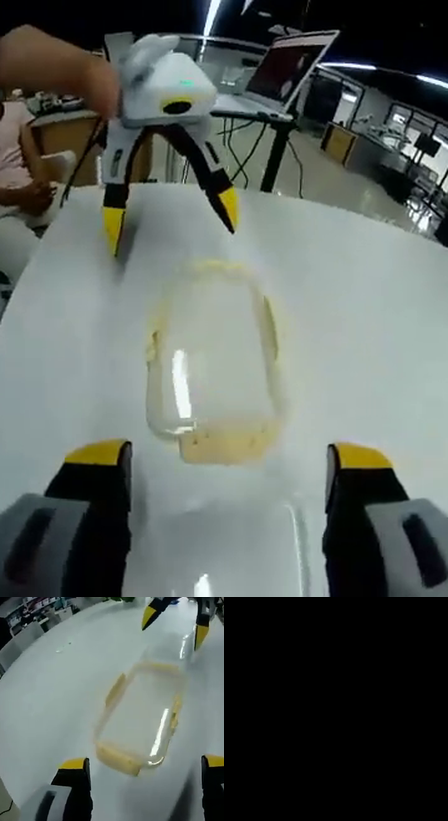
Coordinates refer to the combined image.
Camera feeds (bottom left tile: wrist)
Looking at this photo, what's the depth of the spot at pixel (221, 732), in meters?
The depth is 0.131 meters.

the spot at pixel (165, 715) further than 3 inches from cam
yes

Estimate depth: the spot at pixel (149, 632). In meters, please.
It's about 0.332 meters away.

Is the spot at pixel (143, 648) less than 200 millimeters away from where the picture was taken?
no

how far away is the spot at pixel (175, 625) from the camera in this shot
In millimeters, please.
It's 334 millimeters away.

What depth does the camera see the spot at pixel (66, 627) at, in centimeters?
The spot at pixel (66, 627) sits about 64.0 centimeters away.

